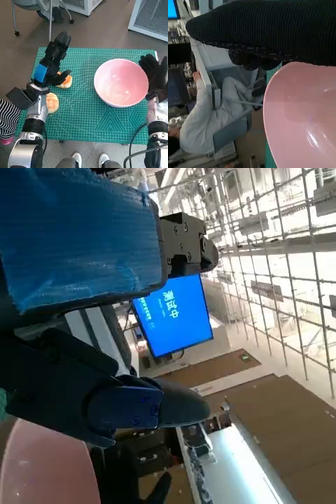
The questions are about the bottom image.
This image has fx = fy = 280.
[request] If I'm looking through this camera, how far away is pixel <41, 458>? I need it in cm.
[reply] 28.3 cm
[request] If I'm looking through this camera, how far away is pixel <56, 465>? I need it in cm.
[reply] 29.8 cm
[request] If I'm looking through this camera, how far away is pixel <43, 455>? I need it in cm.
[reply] 28.5 cm
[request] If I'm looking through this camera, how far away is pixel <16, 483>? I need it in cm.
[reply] 25.6 cm
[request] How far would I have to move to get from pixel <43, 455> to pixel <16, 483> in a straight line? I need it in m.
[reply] 0.035 m
